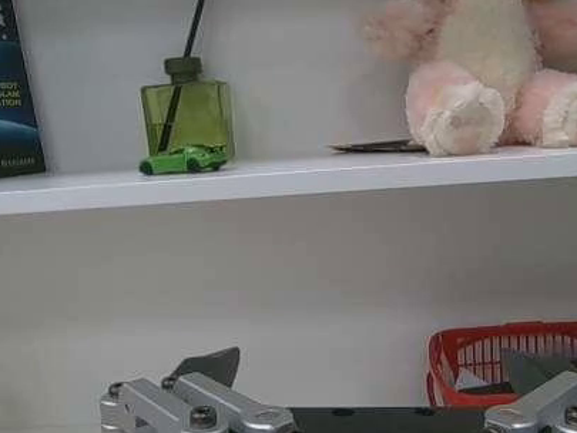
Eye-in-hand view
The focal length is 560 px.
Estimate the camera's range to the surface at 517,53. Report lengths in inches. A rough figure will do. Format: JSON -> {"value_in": 20}
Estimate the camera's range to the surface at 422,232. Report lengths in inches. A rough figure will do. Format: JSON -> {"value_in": 26}
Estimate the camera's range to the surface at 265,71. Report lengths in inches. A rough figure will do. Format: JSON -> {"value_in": 26}
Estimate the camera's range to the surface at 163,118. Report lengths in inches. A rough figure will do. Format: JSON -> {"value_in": 26}
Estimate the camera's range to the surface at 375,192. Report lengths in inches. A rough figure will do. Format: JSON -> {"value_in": 26}
